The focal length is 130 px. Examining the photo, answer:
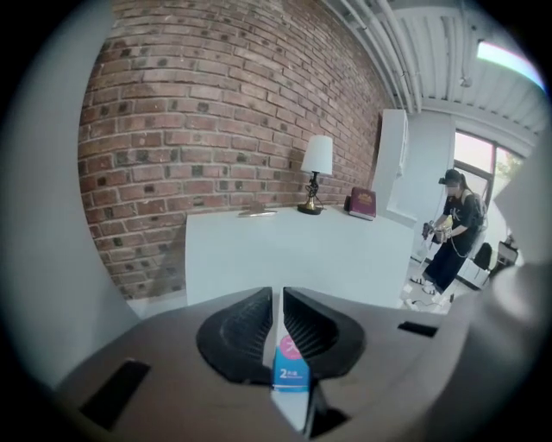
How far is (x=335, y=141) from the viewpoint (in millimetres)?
762

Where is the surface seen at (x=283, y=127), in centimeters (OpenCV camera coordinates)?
(2.1, -44.8, 53.0)

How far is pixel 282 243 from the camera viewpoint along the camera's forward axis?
359 mm

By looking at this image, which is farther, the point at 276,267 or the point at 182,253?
the point at 182,253

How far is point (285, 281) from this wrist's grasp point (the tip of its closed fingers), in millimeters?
135

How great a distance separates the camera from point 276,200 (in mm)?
672

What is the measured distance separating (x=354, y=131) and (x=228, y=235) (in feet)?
3.942

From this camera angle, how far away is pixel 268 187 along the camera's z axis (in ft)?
2.022

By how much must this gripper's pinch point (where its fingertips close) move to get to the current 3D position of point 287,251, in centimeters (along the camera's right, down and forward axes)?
(1.5, 2.2, 21.6)

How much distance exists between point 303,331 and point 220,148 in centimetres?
55.3

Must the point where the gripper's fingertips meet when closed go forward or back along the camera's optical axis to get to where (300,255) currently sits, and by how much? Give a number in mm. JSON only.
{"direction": "forward", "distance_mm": 208}

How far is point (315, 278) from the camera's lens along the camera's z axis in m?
0.246

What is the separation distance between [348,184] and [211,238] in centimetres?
115.0

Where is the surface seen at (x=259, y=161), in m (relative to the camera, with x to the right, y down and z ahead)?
(-0.087, -0.267, 0.538)

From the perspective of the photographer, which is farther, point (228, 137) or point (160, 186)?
point (228, 137)

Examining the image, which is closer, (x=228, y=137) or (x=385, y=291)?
(x=385, y=291)

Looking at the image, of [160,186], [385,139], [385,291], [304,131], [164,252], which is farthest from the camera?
[385,139]

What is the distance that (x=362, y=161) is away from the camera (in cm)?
109.3

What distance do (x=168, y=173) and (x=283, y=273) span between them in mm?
486

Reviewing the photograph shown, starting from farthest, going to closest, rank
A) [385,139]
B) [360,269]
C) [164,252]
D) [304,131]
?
[385,139] → [304,131] → [164,252] → [360,269]

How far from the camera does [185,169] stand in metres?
0.382

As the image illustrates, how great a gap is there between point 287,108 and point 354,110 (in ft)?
2.340

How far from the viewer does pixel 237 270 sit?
24.1cm

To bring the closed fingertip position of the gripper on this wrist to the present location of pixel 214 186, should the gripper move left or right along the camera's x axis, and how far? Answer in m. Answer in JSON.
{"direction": "left", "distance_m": 0.261}

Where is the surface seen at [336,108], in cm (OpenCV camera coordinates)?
(38.8, -76.4, 65.7)

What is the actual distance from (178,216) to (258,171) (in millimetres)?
379

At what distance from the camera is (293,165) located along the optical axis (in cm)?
65.0
